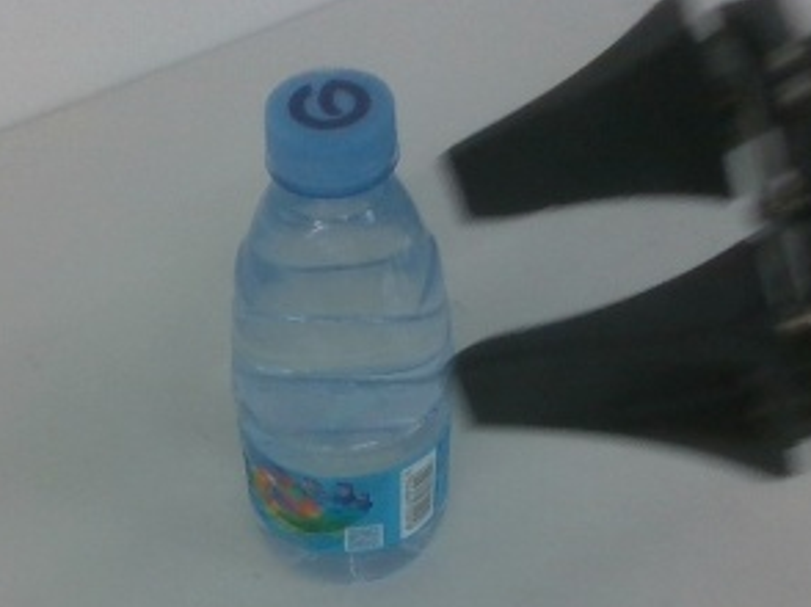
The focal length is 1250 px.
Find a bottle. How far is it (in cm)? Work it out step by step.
Pixel: (343, 310)
Edges: (235, 324), (448, 324)
Size in pixels = 448 − 235 = 213 px
Actual size ≈ 5.7 cm
Distance from the camera = focal length × actual size / size in pixels = 1250 × 5.7 / 213 = 33.5 cm
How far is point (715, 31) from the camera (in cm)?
28.6
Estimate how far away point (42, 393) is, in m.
0.47
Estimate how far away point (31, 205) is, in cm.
54.8
